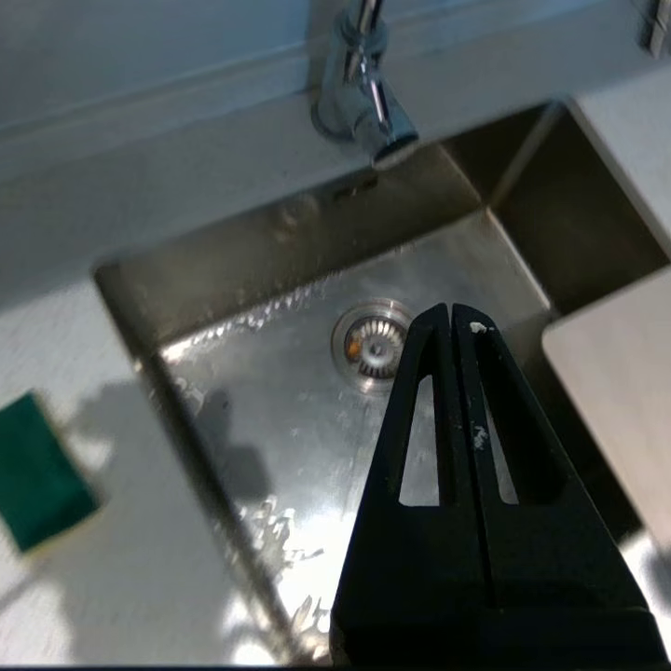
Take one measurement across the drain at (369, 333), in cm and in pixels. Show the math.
True span: about 11.0 cm
Edge pixels: (355, 386), (378, 300)
Apparent span = sqrt((378 - 355)^2 + (386 - 300)^2) = 89 px
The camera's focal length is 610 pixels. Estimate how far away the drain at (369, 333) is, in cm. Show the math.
Distance = focal length * true span / apparent span = 610 * 11.0 / 89 = 75.4 cm
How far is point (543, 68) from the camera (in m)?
0.628
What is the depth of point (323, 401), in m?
0.690
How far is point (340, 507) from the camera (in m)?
0.658
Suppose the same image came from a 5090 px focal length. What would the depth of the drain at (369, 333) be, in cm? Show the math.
Distance = focal length * true span / apparent span = 5090 * 11.0 / 89 = 629.1 cm
